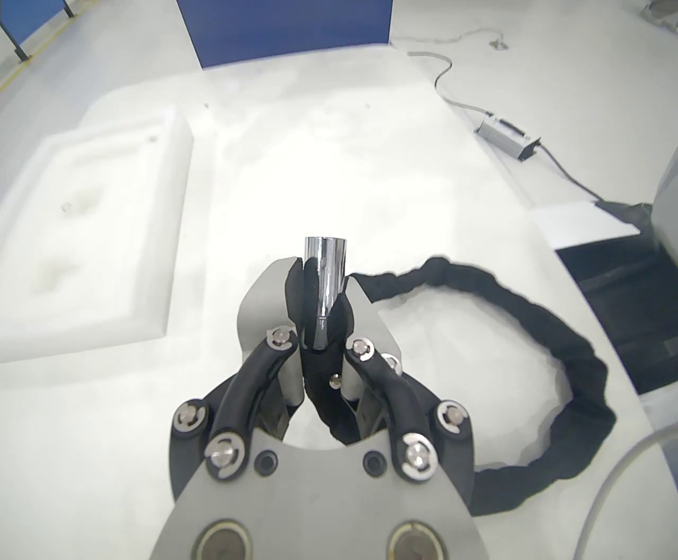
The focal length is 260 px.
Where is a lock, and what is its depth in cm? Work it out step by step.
Position in the image: (324, 276)
Opposite edges: (319, 350), (326, 237)
Size in the image = √((326 − 319)² + (350 − 237)²) = 113 px
True size ≈ 5.3 cm
Distance from the camera = focal length × true size ÷ size in the image = 260 × 5.3 ÷ 113 = 12.2 cm
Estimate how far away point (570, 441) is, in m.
0.152
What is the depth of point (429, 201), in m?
0.272
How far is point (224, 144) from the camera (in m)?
0.343
